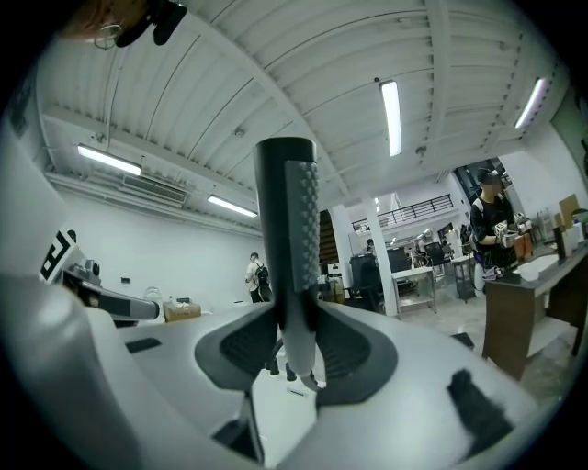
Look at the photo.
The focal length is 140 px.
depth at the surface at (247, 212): 3.1 metres
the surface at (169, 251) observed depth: 2.6 metres
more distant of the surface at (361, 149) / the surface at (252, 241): The surface at (252, 241)
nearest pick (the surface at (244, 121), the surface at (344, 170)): The surface at (244, 121)
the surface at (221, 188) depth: 2.7 metres
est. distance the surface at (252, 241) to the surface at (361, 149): 4.2 metres
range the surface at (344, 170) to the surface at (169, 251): 4.1 metres
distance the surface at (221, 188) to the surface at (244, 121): 1.6 metres
